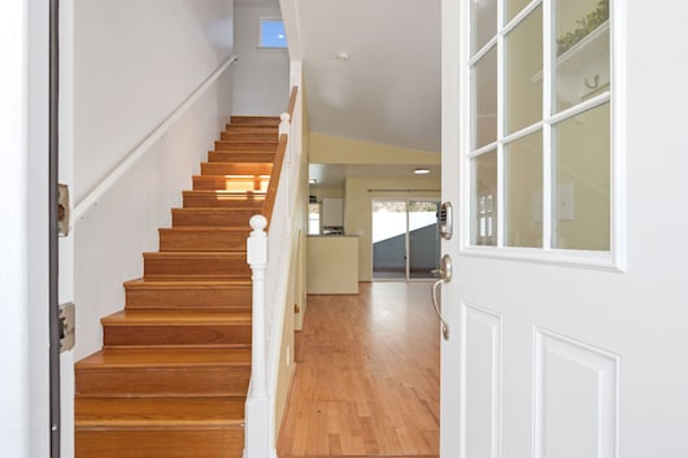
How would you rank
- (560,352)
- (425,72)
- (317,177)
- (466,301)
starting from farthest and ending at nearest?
(317,177) → (425,72) → (466,301) → (560,352)

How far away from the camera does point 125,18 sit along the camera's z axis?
105 inches

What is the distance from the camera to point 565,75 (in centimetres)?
90

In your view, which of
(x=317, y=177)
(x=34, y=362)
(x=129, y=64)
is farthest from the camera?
(x=317, y=177)

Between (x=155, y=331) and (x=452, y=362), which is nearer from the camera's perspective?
(x=452, y=362)

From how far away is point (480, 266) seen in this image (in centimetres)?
114

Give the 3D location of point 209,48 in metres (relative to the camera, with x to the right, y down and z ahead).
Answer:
(-1.55, -2.07, 4.76)

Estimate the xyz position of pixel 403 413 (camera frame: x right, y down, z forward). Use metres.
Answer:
(0.35, 1.09, 2.36)

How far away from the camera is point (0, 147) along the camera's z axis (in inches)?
19.5

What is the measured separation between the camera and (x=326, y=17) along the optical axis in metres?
3.85

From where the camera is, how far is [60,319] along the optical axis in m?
0.58

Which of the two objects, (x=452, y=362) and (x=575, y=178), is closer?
(x=575, y=178)

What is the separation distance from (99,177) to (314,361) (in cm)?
214

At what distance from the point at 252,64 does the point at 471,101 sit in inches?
241

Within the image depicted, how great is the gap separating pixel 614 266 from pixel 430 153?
22.2 ft

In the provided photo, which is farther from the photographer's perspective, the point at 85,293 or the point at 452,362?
the point at 85,293

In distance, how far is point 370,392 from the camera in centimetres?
271

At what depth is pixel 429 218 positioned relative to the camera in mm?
10828

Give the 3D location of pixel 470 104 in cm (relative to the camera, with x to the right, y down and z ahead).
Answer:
(39, -38, 129)

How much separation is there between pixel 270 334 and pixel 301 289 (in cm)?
245

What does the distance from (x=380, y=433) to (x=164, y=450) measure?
106 cm

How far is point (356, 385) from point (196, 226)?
74.6 inches

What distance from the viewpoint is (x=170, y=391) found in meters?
2.07
